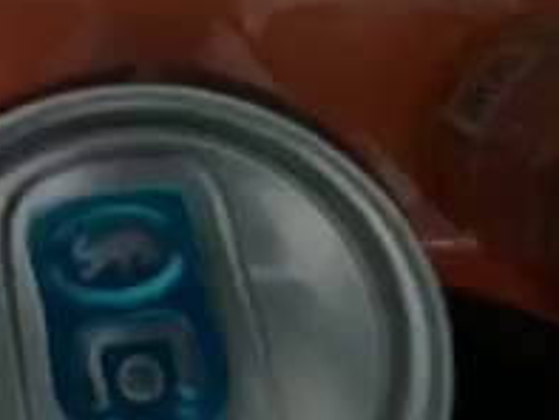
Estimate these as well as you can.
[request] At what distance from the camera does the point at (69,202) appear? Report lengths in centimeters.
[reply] Somewhere near 8.0 cm.
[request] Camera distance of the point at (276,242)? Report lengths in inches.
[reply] I'd say 3.3 in.
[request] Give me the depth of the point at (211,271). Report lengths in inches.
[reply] Depth: 3.2 in.
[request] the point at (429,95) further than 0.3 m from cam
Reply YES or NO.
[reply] NO
